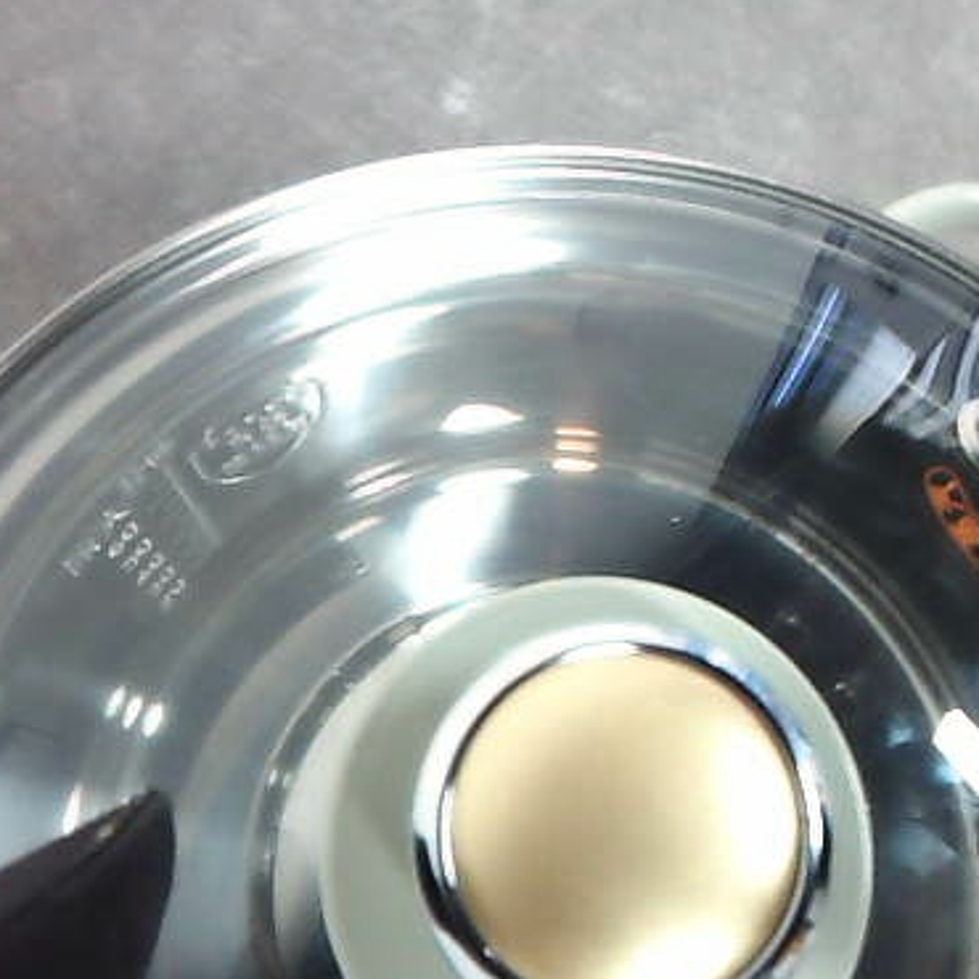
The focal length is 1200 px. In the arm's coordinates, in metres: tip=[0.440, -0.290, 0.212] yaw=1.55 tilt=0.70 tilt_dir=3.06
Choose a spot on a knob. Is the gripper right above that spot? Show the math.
Knob: at (615, 848)
Where the gripper would land: (580, 823)
Offset right in the image: about 0.004 m
Offset up in the image: about -0.003 m
Image right, in the arm's axes = (cos(yaw), sin(yaw)) = (cos(1.55), sin(1.55)) = (0.021, 1.000)
Image up, in the arm's axes = (-sin(yaw), cos(yaw)) = (-1.000, 0.021)
Move = offset right * image right + offset up * image up = 0.004 * (0.021, 1.000) + (-0.003) * (-1.000, 0.021) = (0.003, 0.004) m
Target = tip + move = (0.440, -0.290) + (0.003, 0.004) = (0.443, -0.286) m
Length of the move = sqrt(0.003^2 + 0.004^2) = 0.005 m
Lined up (within 0.02 m)? 0.005 < 0.02, so yes
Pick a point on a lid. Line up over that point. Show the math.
Lid: at (247, 554)
Where the gripper would land: (580, 823)
Offset right in the image: about -0.059 m
Offset up in the image: about 0.063 m
Image right, in the arm's axes = (cos(yaw), sin(yaw)) = (cos(1.55), sin(1.55)) = (0.021, 1.000)
Image up, in the arm's axes = (-sin(yaw), cos(yaw)) = (-1.000, 0.021)
Move = offset right * image right + offset up * image up = -0.059 * (0.021, 1.000) + 0.063 * (-1.000, 0.021) = (-0.064, -0.058) m
Target = tip + move = (0.440, -0.290) + (-0.064, -0.058) = (0.376, -0.348) m
Length of the move = sqrt((-0.064)^2 + (-0.058)^2) = 0.086 m
Lined up to begin with (within 0.02 m)? 0.086 >= 0.02, so no
